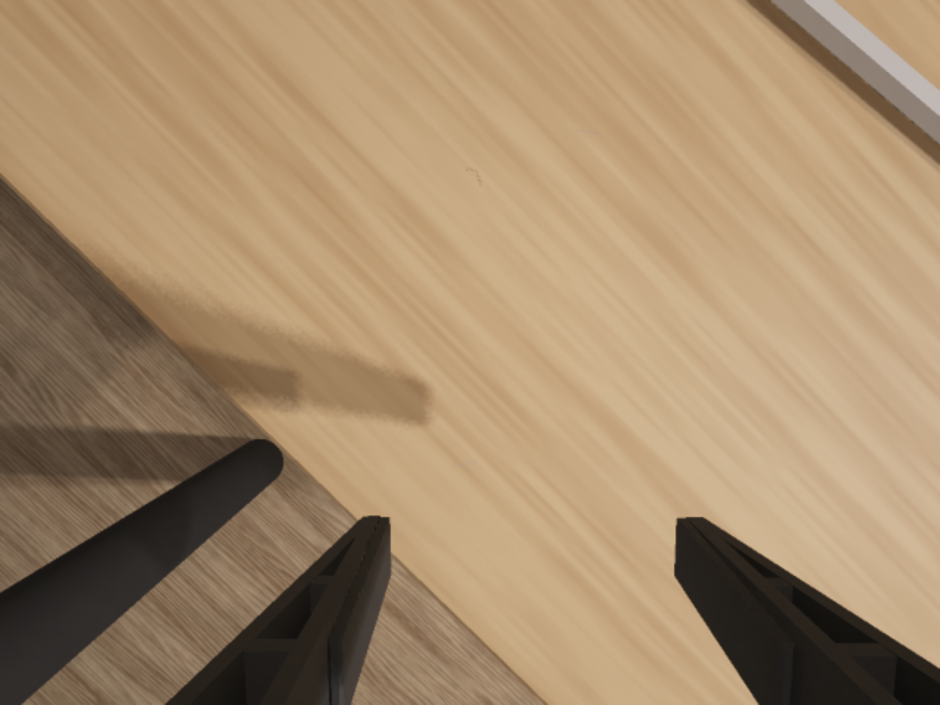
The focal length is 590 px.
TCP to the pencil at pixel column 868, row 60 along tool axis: 6.7 cm
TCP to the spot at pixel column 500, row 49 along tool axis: 7.4 cm
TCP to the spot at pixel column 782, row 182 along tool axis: 7.4 cm
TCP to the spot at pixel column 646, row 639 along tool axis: 6.7 cm
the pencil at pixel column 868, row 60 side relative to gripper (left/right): right
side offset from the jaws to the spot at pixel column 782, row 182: 8.2 cm right
